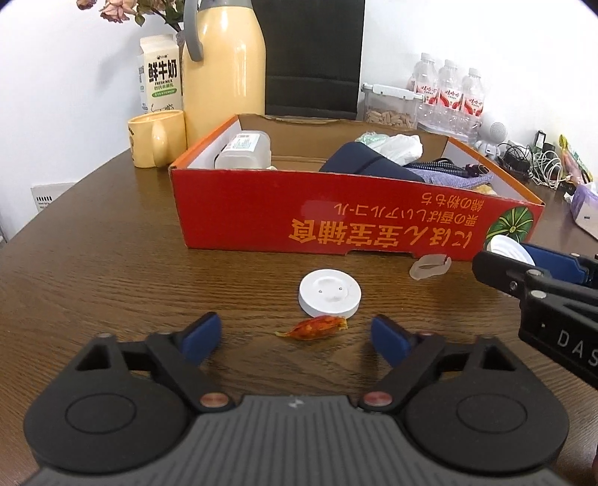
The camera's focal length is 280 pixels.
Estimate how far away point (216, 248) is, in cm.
22.1
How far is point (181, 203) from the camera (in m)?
0.194
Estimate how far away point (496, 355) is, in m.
0.072
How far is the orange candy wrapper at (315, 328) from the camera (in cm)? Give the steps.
True span ≈ 4.0 cm
Edges: (280, 336), (347, 321)
Apparent span = √((347 - 280)² + (336 - 321)²) = 69 px
Distance = focal length · true span / apparent span = 280 · 4.0 / 69 = 16.2 cm
